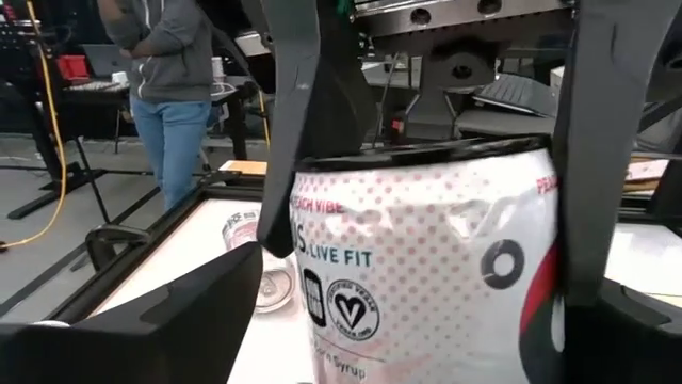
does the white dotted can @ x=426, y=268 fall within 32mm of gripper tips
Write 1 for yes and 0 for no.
0
